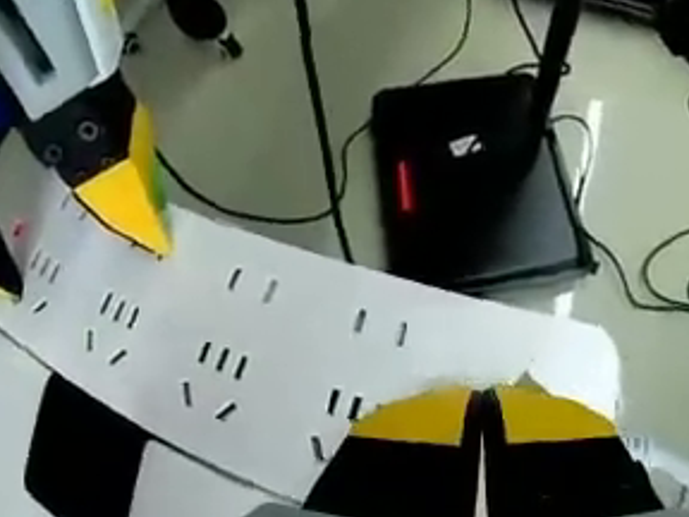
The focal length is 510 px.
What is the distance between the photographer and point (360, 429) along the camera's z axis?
9.3 centimetres

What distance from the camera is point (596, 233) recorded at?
34.80 inches

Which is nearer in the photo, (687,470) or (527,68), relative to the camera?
(687,470)

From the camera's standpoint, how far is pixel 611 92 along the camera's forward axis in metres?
0.97

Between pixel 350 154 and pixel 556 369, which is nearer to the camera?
pixel 556 369

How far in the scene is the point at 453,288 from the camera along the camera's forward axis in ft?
2.82

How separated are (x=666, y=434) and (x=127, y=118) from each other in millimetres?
947

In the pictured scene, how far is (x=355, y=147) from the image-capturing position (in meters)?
1.04

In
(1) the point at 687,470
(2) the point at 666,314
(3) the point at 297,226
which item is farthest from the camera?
(3) the point at 297,226

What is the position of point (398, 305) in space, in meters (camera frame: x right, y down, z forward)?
(0.015, 0.013, 0.145)

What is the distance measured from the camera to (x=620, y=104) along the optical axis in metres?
0.96

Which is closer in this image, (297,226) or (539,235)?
(539,235)

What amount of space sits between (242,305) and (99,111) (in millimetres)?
70

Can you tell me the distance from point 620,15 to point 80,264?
1333 millimetres

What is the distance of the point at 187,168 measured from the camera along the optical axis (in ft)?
3.70

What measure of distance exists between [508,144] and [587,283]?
0.31 m

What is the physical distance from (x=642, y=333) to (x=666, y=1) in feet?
2.81

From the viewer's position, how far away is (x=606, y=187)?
906mm

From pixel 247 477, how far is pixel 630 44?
127.0 cm

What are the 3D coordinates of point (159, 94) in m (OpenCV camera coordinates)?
(-0.508, -0.395, 1.220)

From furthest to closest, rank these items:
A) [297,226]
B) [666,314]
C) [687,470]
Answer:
[297,226], [666,314], [687,470]

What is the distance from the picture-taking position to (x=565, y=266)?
82.6cm

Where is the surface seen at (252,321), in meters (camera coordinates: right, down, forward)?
(-0.028, 0.019, 0.150)
